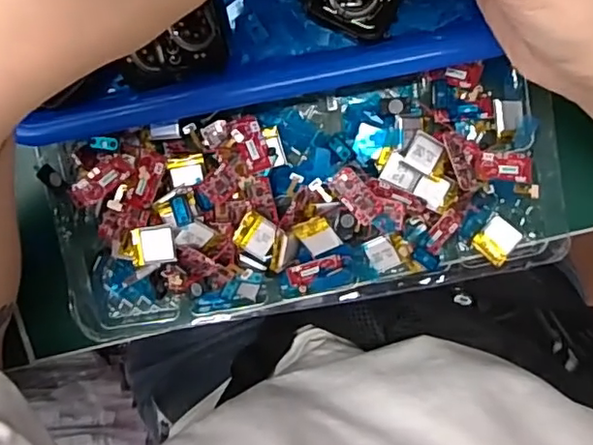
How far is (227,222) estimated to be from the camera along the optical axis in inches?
11.81

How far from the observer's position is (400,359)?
1.178ft

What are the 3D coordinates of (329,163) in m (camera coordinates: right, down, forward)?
(0.017, -0.031, 0.306)

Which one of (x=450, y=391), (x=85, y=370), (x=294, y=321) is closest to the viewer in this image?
(x=450, y=391)

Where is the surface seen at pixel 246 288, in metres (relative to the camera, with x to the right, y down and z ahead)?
(-0.027, 0.036, 0.316)

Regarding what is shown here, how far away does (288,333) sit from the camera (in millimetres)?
471

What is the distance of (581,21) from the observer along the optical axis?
198mm

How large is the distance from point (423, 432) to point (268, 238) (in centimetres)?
12.4

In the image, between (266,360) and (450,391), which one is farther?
(266,360)

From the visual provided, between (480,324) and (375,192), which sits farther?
(480,324)

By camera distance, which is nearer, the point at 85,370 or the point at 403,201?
the point at 403,201

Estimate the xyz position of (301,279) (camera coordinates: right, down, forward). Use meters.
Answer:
(0.003, 0.031, 0.318)

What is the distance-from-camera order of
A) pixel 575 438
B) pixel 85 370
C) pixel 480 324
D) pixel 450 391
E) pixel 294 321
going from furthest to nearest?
pixel 85 370 > pixel 294 321 > pixel 480 324 > pixel 450 391 > pixel 575 438

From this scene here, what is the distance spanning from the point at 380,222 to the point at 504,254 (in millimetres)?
66

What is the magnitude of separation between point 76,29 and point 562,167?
24.4 centimetres

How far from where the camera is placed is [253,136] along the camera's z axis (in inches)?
11.66

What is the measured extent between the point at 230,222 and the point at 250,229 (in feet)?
0.04

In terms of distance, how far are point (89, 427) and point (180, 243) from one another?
0.52 metres

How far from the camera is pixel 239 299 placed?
318mm

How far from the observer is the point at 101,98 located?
29.0cm

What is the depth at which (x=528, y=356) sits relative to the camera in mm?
396

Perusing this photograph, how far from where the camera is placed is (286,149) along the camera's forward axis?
30.9cm

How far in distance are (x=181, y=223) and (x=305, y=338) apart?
21.4 cm
